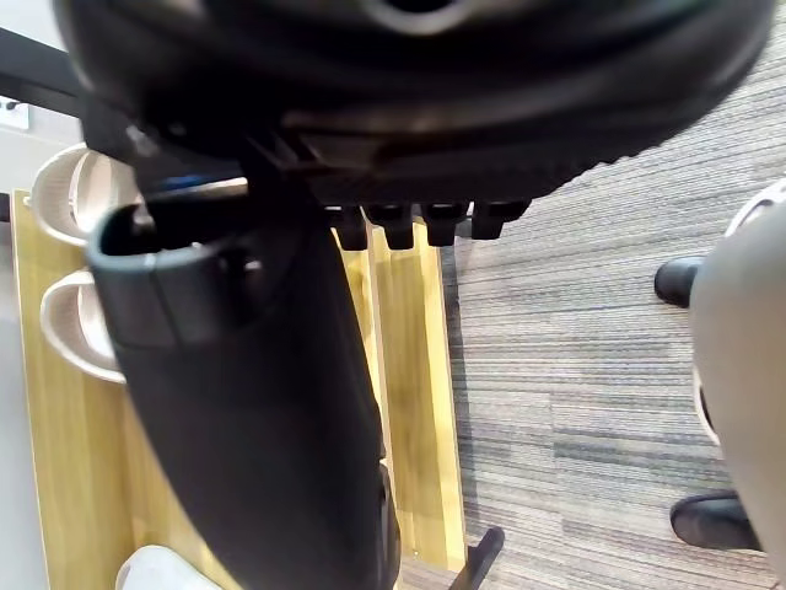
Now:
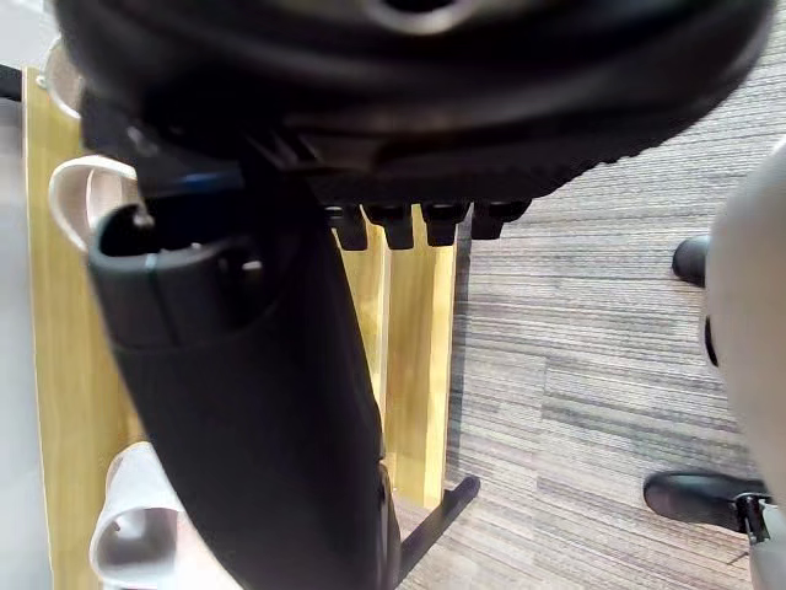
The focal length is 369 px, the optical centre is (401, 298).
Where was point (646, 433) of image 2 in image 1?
[662, 460]
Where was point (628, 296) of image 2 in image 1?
[618, 324]
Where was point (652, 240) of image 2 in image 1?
[631, 268]
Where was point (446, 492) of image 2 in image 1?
[470, 549]
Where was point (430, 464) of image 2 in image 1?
[449, 520]
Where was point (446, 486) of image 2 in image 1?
[469, 541]
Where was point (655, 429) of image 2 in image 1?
[670, 455]
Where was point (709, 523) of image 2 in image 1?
[743, 547]
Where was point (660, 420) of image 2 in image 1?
[674, 446]
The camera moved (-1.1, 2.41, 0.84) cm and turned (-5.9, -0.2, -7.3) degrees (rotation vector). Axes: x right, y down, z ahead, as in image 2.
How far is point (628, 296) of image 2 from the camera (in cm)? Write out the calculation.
In image 1: (618, 324)
Lens distortion: small
Without the rotation = (618, 324) rotated by (5.9, 0.2, 7.3) degrees = (616, 313)
Shift in y = 313 - 296 = 17 px
Pixels from centre = 313 - 298 = 15 px
Depth = (focal length * move down - pixels from centre * move ahead) / shift = (369 * 2.41 - 15 * 0.84) / 17 = (889.29 - 12.6) / 17 = 876.69 / 17 = 51.6 cm
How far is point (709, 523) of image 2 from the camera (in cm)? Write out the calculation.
In image 1: (743, 547)
Lens distortion: too large to triangulate
Depth by eye: about 46.2 cm
